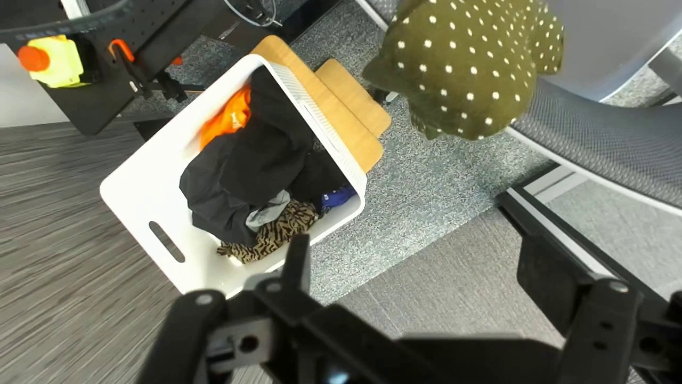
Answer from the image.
Q1. Looking at this photo, what's the depth of the point at 609,266?
A1. 761 millimeters

Q2. Guess how far the tiger-striped cloth seen at 285,227 is from the lens.
A2. 744 millimeters

Q3. what is distance of the point at 503,191 to the camera
A3. 1430 millimeters

Q4. Using depth, how far is the point at 257,185 from the tiger-striped cloth seen at 285,227?
A4. 115 millimeters

Q5. What's the camera depth reading for the point at 257,185?
A5. 668 millimeters

Q6. Is the point at 172,251 more than 400 millimeters from where the picture was taken? Write 1 for yes and 0 for no.
A6. 1

Q7. What's the range from the camera to the point at 30,255?
A7. 769 millimeters

